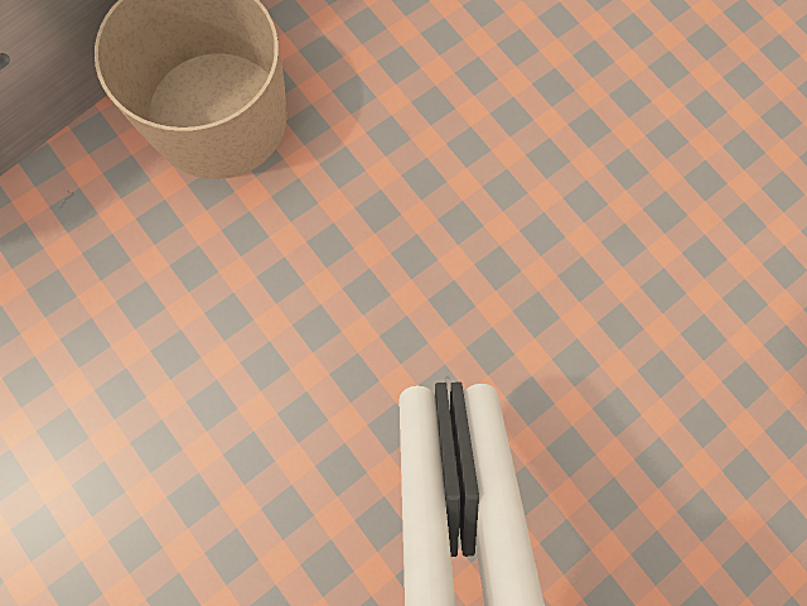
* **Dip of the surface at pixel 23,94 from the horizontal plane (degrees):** 90
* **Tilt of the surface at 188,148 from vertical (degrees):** 3
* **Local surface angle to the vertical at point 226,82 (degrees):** 90
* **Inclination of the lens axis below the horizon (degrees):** 77
